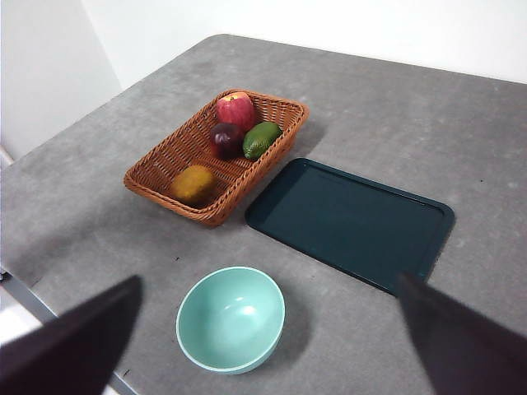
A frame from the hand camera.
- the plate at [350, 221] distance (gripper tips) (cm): 42.2
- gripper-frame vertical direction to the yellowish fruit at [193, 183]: down
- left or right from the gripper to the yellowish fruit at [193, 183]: left
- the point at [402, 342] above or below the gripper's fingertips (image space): below
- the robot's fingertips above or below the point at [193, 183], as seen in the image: below
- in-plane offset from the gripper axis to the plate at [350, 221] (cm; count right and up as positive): (11.4, -15.3)
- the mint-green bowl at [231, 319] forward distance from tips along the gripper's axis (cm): 26.5
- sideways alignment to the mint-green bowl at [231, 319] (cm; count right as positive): -4.7
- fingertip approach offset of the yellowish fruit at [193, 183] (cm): 41.6
